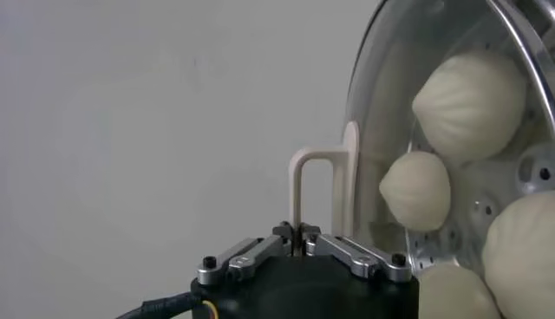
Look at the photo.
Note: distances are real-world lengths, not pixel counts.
* **est. distance pixel (88, 94) to pixel (55, 222):** 245 millimetres
* **Distance (pixel (110, 134), pixel (163, 87)):** 125 millimetres
* **estimated depth of pixel (212, 16):** 460 millimetres
* **viewer distance to pixel (88, 94):** 480 millimetres
* **measured depth of pixel (163, 87):** 480 millimetres
